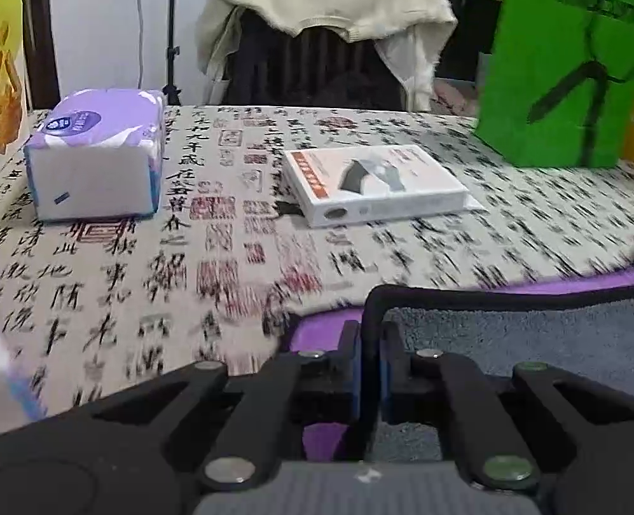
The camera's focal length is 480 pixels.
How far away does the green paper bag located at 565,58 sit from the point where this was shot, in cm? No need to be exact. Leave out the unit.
42

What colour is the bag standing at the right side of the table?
The bag is bright green.

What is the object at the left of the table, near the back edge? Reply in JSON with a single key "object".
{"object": "pack of tissues"}

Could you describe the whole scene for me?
A black gripper reaches over a table covered with a cloth printed with Chinese calligraphy and red seal marks. On the table are a soft wrapped pack, a flat box, a bright bag and a grey mat with a black edge. Behind the table, a pale garment is draped over something dark, in front of a light wall.

